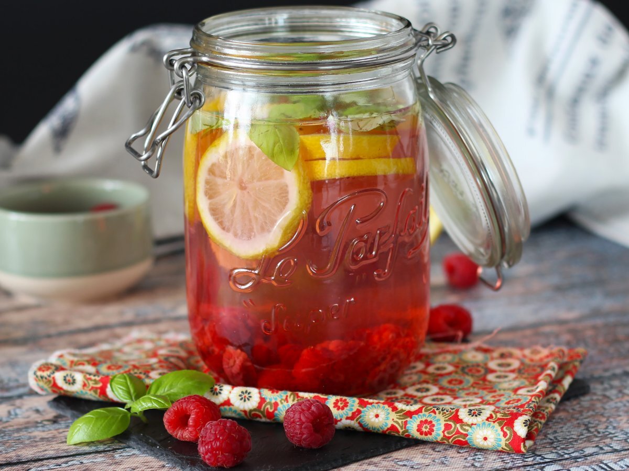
(1) How far into the scene is the basil sprig near (136, 402), counting from the camera in cm?
Solution: 54.8 centimeters
(2) What size is the red patterned cloth near (405, 408) along its longest edge in cm?
Solution: 23.3 centimeters
(3) Can you estimate how wide the lemon slice near (249, 198) actually is in cm?
Solution: 5.1 centimeters
(4) What's the biggest dimension of the basil sprig near (136, 402) in cm?
Solution: 6.6 centimeters
